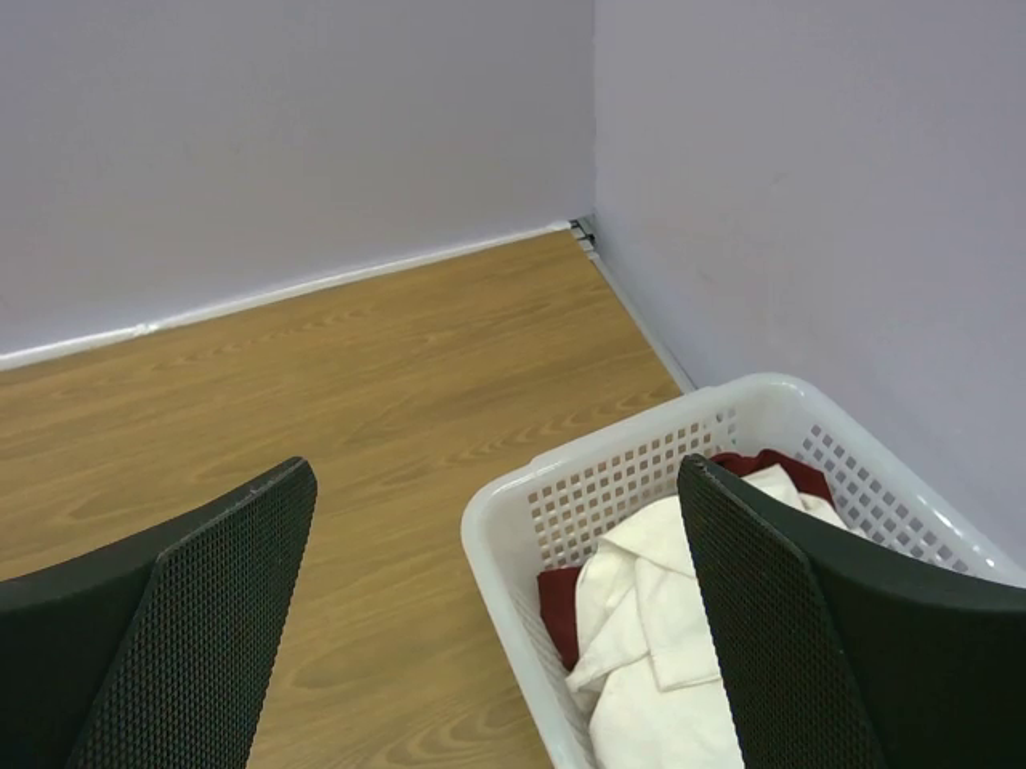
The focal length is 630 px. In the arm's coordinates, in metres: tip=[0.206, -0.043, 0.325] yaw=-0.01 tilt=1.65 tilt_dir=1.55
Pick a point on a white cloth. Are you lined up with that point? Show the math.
White cloth: at (646, 673)
Where the gripper would land if lowered straight down: (545, 735)
Gap right in the picture ~ 0.057 m
Gap up in the picture ~ 0.042 m
Picture right, in the arm's axes = (cos(yaw), sin(yaw)) = (cos(-0.01), sin(-0.01)) = (1.000, -0.010)
Picture up, in the arm's axes = (-sin(yaw), cos(yaw)) = (0.010, 1.000)
Move = gap right * picture right + gap up * picture up = 0.057 * (1.000, -0.010) + 0.042 * (0.010, 1.000) = (0.057, 0.041) m
Target = tip + move = (0.206, -0.043) + (0.057, 0.041) = (0.263, -0.002) m
Distance to move = sqrt(0.057**2 + 0.041**2) = 0.070 m
Lined up (within 0.02 m)? 0.070 >= 0.02, so no
